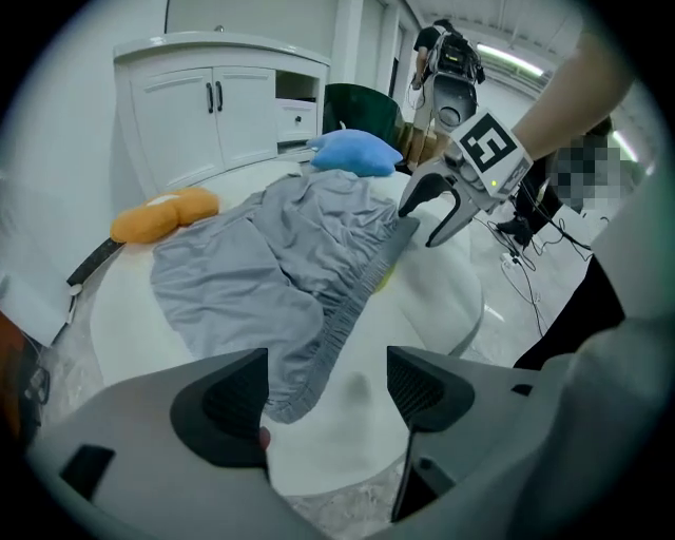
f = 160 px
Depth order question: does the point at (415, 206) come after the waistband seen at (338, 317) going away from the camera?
Yes

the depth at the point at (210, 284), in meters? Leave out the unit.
0.15

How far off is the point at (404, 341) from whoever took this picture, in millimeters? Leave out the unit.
170

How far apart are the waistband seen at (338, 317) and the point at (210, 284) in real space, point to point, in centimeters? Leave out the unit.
15

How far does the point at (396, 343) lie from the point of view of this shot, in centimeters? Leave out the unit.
17

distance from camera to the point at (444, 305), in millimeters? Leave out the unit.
205

